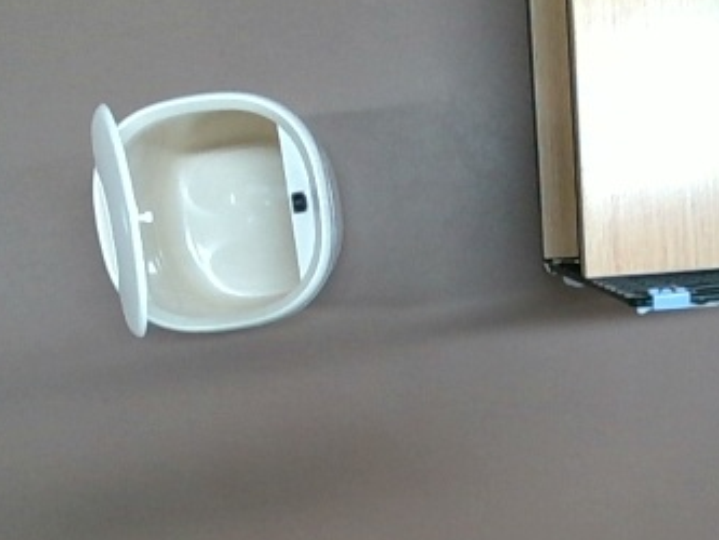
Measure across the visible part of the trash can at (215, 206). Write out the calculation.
True span ≈ 13.2 cm
Endpoints: (204, 93), (229, 332)
Span in the image = √((229 − 204)² + (332 − 93)²) = 240 px
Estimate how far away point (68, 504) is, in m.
0.636
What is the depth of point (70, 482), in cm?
63.3
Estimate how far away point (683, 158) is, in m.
0.424
